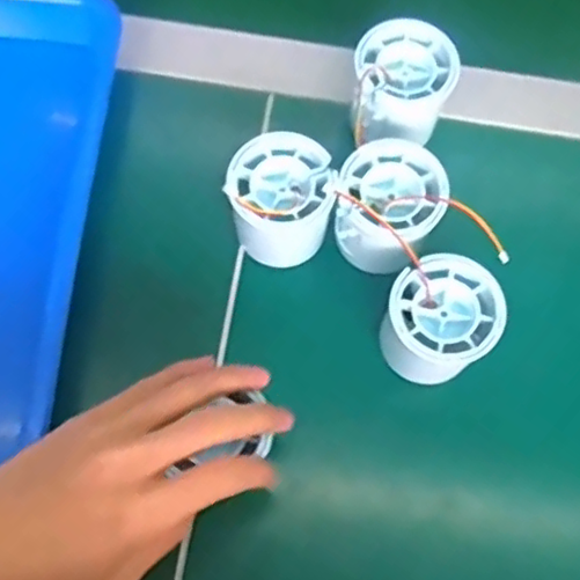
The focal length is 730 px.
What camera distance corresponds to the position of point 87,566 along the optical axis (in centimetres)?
27.6

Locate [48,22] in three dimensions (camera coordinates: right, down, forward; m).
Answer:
(-0.146, -0.160, 0.455)

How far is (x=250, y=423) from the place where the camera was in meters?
0.315

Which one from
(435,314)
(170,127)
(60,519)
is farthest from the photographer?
(170,127)

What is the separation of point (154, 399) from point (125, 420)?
0.015 meters

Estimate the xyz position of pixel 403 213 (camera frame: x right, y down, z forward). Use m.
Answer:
(0.058, -0.038, 0.378)

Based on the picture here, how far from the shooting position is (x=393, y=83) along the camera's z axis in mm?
410

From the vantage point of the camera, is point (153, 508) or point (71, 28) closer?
point (153, 508)

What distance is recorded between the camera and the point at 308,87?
45.9cm

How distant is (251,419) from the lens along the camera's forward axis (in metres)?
0.317

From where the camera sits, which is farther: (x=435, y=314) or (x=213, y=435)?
(x=435, y=314)

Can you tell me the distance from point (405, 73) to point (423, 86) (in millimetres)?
13

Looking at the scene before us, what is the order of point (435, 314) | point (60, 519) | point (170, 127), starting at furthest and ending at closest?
point (170, 127) > point (435, 314) > point (60, 519)

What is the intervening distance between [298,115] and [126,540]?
28.0cm

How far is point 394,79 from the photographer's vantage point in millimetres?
413

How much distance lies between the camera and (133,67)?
1.443 feet

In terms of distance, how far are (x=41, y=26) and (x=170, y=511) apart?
0.319m

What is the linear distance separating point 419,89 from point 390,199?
0.068 metres

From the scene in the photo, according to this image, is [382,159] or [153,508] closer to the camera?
[153,508]

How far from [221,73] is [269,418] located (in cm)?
23.5

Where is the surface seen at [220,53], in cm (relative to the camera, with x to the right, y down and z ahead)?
(-4.3, -14.4, 46.2)

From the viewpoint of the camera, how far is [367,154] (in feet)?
1.264

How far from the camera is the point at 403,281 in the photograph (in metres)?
0.364
